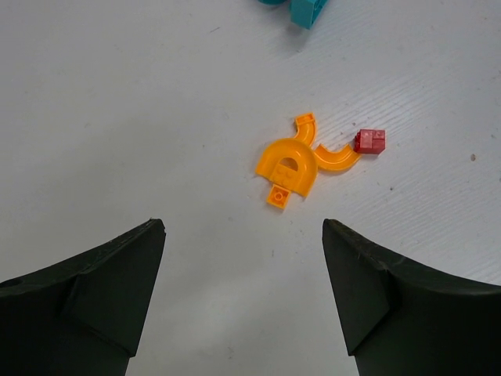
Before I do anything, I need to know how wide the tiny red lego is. 0.022 metres.
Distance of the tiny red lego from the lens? 0.242 metres.
